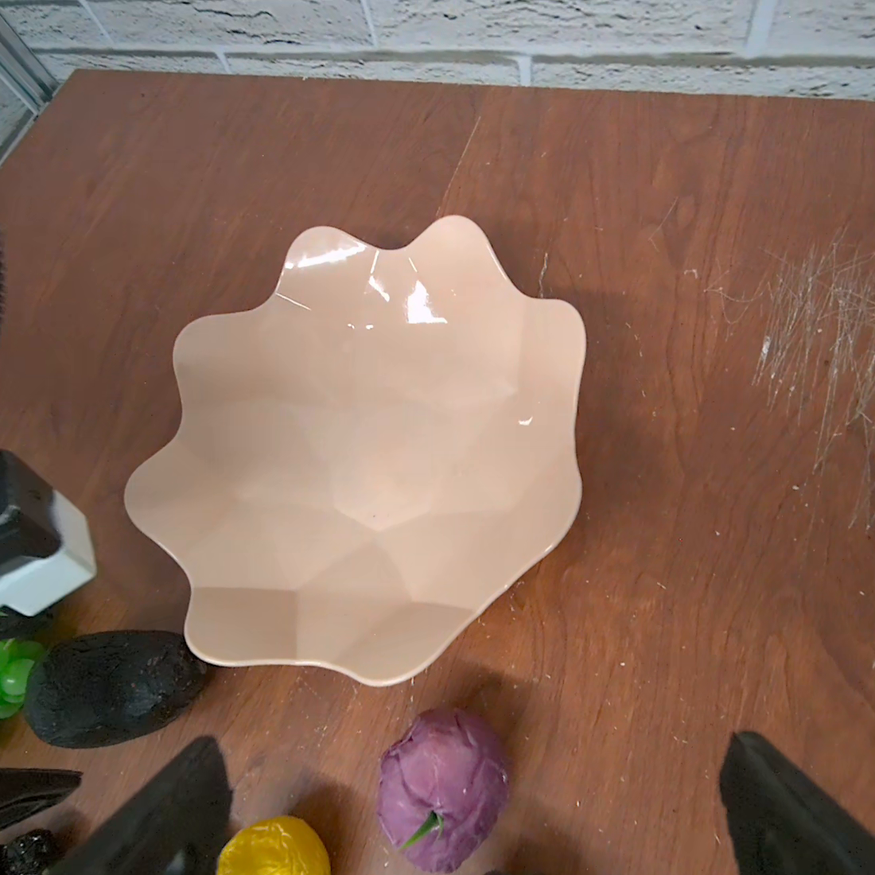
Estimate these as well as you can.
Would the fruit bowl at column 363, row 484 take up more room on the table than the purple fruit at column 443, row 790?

yes

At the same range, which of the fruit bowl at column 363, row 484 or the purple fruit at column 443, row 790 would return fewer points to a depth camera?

the purple fruit

